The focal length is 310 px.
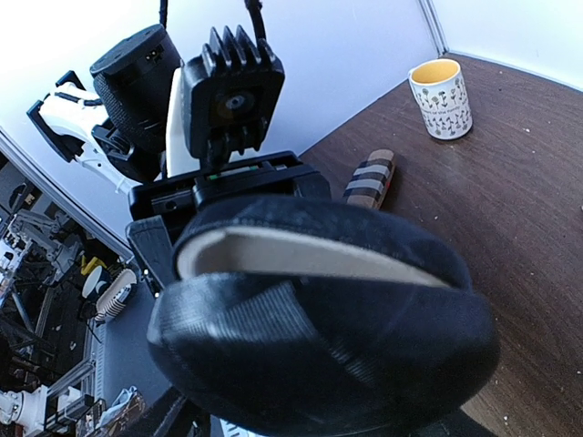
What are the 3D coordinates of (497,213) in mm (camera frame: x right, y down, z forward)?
(274, -4, 358)

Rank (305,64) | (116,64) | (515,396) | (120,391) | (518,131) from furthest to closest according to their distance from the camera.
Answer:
(305,64) → (120,391) → (518,131) → (515,396) → (116,64)

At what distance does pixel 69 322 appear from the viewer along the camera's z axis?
8.326 feet

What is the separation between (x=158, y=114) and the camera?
17.9 cm

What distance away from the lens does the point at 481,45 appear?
1.906 ft

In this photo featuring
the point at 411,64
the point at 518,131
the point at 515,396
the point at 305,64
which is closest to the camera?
the point at 515,396

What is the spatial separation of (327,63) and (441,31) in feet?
1.156

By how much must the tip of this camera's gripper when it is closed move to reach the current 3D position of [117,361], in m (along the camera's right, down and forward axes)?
(-0.398, 0.270, 0.465)

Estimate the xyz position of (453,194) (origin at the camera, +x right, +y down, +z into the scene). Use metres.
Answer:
(0.233, -0.032, 0.418)

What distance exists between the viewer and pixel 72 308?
2696 mm

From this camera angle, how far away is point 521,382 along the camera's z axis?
224 millimetres

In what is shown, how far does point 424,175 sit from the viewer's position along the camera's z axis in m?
0.472

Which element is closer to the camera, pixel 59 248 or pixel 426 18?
pixel 426 18

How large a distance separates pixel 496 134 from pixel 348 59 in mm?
403

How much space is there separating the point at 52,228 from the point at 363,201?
1258 mm

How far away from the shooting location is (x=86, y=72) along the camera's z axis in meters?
0.488

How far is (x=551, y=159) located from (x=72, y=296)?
13.252 feet

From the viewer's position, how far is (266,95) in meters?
0.110

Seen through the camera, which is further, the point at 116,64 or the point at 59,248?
the point at 59,248

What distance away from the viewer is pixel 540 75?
1.509 feet

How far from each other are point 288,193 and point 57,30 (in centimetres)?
64.5

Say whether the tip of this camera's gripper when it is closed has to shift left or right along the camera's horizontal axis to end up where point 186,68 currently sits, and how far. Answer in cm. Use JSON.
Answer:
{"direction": "left", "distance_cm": 3.8}

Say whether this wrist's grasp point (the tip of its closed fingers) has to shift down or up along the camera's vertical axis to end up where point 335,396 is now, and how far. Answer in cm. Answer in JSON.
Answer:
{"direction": "up", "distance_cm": 2.2}

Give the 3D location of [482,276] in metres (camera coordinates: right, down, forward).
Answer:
(0.225, 0.073, 0.322)

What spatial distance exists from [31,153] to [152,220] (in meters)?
0.665

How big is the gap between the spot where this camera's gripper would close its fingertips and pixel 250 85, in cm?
10.3

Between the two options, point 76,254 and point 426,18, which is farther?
point 76,254
